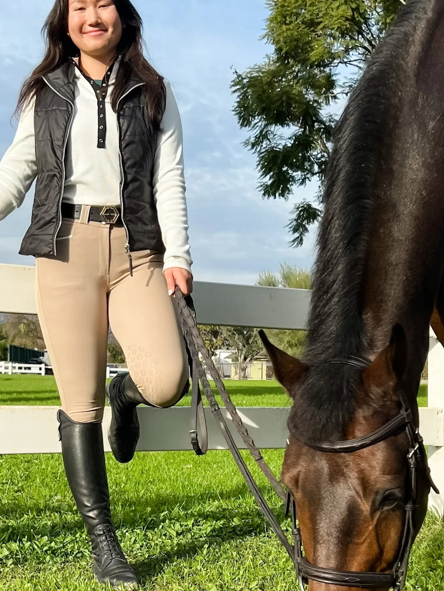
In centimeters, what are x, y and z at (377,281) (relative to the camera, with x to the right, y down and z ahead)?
(47, -4, 213)

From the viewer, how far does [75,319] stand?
2.82 metres

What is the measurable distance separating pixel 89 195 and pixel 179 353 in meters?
0.76

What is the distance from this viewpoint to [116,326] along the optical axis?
2898mm

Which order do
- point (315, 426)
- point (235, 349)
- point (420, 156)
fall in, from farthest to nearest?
point (235, 349) → point (420, 156) → point (315, 426)

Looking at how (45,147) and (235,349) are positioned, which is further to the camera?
(235,349)

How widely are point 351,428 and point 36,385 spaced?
2082cm

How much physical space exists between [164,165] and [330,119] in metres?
17.7

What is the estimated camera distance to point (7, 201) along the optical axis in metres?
2.95

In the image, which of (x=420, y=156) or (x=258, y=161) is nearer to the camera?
(x=420, y=156)

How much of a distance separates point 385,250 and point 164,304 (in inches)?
41.1

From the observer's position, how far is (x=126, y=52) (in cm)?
308

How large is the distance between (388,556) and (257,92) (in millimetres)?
18547

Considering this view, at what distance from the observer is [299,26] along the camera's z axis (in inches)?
757

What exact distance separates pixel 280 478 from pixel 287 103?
715 inches

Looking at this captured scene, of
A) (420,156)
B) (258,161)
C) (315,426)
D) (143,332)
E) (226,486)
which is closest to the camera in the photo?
(315,426)

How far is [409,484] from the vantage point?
186 centimetres

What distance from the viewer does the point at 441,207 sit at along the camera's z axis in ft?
7.72

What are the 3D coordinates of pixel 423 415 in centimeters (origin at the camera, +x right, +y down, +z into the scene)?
(126, 75, 434)

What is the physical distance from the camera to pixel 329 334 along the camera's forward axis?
1987mm

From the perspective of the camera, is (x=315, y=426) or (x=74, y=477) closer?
(x=315, y=426)

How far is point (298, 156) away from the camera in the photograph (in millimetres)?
19273

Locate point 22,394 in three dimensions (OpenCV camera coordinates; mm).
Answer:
(-4654, 2309, 15884)
